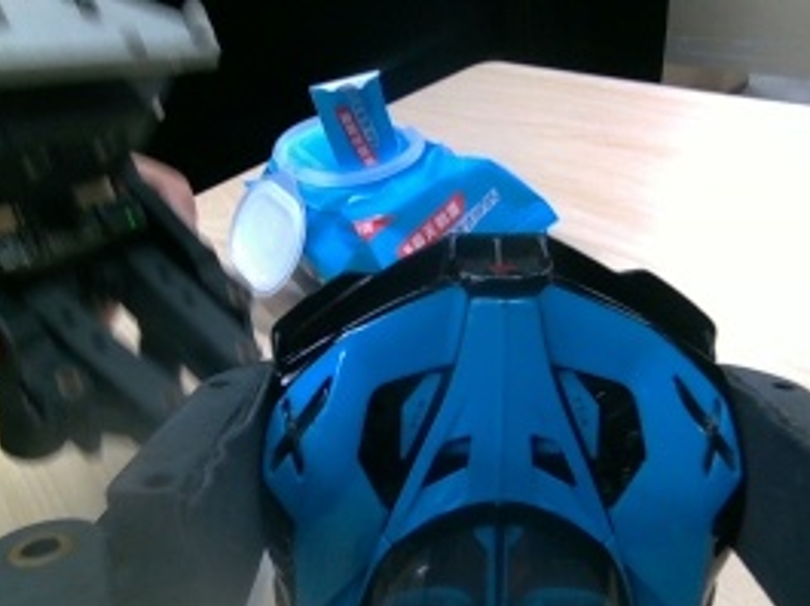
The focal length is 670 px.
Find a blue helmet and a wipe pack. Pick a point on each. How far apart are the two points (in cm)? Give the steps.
Blue helmet: at (502, 451), depth: about 7.3 cm
Wipe pack: at (365, 191), depth: about 35.1 cm
Offset in the image plane: about 11.0 cm
Depth offset = 35.1 - 7.3 = 27.8 cm
Distance = sqrt(offset in the image plane^2 + depth offset^2) = sqrt(11.0^2 + 27.8^2) = 29.9 cm
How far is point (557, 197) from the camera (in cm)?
44.7
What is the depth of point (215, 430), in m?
0.07
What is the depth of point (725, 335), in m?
0.31
